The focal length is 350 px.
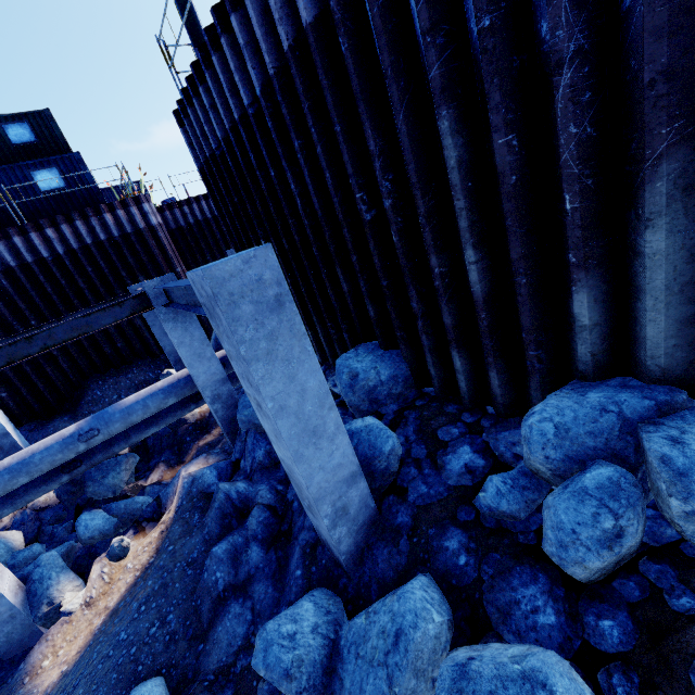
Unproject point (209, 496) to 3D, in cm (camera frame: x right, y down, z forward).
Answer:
(-271, 292, 679)

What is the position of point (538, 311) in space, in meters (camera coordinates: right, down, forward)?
(1.85, -0.35, 3.37)

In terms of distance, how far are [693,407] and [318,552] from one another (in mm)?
4020

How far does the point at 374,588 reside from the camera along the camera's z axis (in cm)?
366

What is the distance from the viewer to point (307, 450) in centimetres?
332

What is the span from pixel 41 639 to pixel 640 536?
29.2 feet

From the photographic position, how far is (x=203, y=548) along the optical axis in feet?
18.0

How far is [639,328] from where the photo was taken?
9.12ft

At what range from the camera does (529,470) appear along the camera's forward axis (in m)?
3.38

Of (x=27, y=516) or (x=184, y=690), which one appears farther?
(x=27, y=516)

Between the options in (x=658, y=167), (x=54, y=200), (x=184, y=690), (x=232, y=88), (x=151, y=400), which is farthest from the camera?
(x=54, y=200)

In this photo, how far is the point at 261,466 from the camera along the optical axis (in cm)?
650

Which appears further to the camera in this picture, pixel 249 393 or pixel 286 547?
pixel 286 547

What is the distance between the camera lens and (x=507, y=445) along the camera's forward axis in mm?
3895

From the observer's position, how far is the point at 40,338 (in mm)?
6129

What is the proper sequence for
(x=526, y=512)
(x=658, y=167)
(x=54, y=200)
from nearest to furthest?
(x=658, y=167), (x=526, y=512), (x=54, y=200)

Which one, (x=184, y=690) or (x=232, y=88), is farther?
(x=232, y=88)

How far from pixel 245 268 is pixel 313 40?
9.94 ft

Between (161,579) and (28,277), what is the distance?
43.5 feet

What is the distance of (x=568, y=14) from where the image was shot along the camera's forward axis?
2.22 metres

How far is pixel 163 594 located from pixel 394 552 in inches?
150

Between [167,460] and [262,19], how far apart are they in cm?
1022

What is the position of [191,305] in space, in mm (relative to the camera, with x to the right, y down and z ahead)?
(-2303, -618, 5137)
